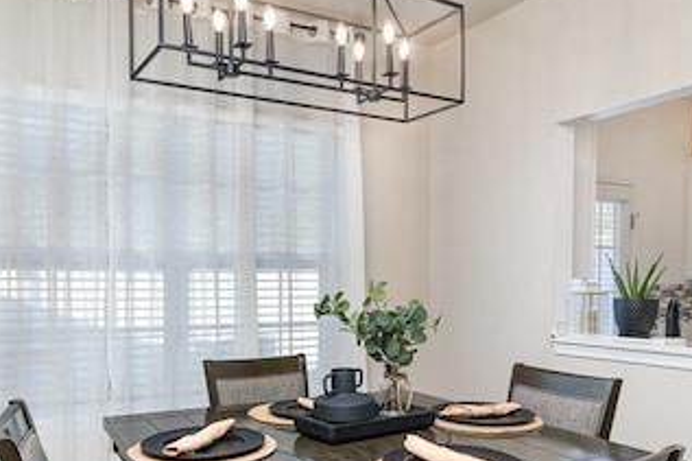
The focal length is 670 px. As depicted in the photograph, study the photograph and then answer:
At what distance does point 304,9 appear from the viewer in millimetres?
3485

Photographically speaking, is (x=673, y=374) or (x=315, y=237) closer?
(x=673, y=374)

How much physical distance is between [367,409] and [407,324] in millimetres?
281

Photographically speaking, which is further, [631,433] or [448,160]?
[448,160]

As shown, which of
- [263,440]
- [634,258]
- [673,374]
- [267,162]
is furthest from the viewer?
[634,258]

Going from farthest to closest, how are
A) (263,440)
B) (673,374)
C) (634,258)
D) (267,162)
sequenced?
(634,258) > (267,162) > (673,374) > (263,440)

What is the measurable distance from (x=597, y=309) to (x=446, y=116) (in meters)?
1.38

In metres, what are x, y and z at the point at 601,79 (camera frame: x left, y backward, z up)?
(-1.08, -3.03, 0.63)

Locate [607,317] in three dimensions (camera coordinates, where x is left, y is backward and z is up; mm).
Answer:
(-1211, -3186, -418)

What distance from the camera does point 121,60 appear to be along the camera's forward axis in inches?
116

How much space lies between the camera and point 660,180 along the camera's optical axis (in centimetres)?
485

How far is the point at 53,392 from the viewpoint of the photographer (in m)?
2.69

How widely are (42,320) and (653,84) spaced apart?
8.75 ft

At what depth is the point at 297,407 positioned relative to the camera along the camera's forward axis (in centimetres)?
223

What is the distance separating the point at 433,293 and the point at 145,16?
2107mm

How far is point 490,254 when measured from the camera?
354cm

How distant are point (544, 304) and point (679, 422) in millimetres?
780

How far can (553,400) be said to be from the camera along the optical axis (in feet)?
7.88

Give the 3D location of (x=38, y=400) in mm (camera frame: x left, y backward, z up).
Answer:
(1295, -2664, -717)

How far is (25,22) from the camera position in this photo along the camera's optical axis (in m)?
2.77

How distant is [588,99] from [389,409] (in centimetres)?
175

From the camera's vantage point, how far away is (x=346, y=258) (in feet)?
11.3

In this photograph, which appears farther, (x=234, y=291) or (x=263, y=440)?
(x=234, y=291)
